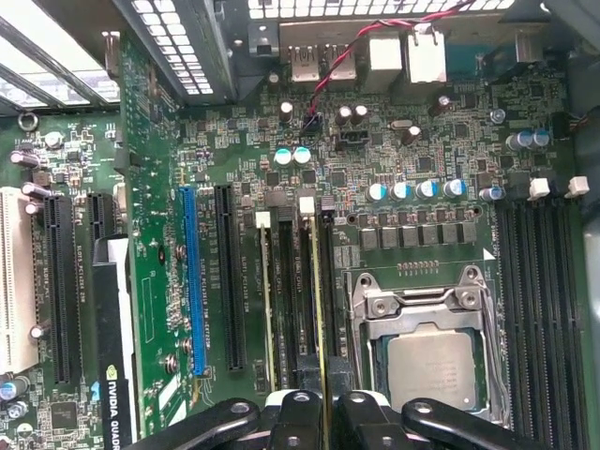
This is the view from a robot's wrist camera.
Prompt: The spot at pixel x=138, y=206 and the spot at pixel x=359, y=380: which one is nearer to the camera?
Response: spot at pixel x=138, y=206

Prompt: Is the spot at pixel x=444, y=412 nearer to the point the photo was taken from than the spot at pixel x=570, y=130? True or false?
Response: True.

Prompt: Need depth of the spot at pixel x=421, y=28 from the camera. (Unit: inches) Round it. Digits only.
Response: 6

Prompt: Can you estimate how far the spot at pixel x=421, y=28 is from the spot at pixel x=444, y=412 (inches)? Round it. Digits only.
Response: 6

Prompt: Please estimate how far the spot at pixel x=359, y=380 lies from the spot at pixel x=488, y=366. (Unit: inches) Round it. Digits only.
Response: 3

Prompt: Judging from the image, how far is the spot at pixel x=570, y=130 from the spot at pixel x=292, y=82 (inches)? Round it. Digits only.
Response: 6

